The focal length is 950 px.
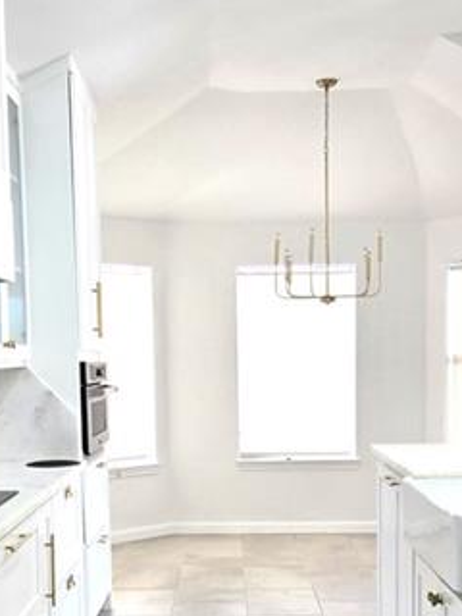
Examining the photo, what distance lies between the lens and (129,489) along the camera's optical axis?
690cm

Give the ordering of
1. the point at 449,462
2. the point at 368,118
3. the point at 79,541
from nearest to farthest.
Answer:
the point at 449,462 < the point at 79,541 < the point at 368,118

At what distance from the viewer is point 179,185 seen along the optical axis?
685cm

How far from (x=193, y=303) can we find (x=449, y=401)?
2038 millimetres

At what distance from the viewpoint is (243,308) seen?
290 inches

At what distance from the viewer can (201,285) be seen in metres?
7.29

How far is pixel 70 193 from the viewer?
4.31 metres

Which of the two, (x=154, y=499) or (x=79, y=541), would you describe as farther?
(x=154, y=499)

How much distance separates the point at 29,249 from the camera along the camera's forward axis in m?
4.31

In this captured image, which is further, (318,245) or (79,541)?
(318,245)

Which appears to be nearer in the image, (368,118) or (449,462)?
(449,462)

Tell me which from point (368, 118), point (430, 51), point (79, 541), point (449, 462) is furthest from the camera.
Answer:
point (368, 118)

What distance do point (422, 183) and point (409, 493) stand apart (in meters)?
4.03

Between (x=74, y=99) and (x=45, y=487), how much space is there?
1.86m

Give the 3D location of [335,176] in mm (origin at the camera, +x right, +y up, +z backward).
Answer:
(729, 894, -6836)

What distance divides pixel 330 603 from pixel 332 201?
10.2 feet

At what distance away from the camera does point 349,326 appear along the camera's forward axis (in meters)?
7.34

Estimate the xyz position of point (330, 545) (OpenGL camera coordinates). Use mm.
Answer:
(722, -1728, -6739)

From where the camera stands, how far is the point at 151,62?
4.92 metres

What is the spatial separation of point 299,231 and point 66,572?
4.17 meters

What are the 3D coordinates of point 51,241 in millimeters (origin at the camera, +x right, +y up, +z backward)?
(-803, 284, -4309)

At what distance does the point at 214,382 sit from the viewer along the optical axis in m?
7.27

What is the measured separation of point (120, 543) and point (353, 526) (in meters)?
1.81
